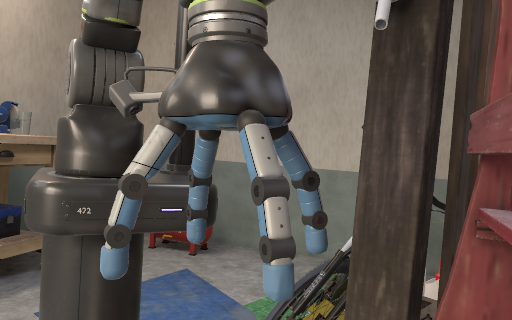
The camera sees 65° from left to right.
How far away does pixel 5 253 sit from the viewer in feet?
7.59

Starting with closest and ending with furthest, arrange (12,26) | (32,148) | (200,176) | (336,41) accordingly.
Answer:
(200,176) < (32,148) < (12,26) < (336,41)

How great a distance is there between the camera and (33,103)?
3.06m

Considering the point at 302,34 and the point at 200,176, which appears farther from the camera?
the point at 302,34

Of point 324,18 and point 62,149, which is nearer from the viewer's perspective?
point 62,149

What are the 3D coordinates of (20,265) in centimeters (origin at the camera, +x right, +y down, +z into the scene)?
(-158.5, 71.0, 268.1)

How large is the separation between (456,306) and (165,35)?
374.2 cm

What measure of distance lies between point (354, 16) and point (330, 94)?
65.1cm

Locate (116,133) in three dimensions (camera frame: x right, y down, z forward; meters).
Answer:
(-0.228, -0.043, 0.651)

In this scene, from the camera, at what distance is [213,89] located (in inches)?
9.92

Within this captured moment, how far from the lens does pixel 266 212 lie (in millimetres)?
229

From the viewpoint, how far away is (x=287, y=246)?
0.743 feet

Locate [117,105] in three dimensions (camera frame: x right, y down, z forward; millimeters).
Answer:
(-114, -45, 329)

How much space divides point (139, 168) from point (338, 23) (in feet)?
10.85

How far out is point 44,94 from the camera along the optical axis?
10.313 feet

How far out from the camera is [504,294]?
1.751ft

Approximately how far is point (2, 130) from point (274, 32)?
2208 mm

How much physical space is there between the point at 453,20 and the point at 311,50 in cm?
108.7

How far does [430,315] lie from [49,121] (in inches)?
125.51

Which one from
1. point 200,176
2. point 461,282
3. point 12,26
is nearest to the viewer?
point 200,176

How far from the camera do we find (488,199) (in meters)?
0.54

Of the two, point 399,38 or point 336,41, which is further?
point 336,41

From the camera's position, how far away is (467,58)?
714 mm
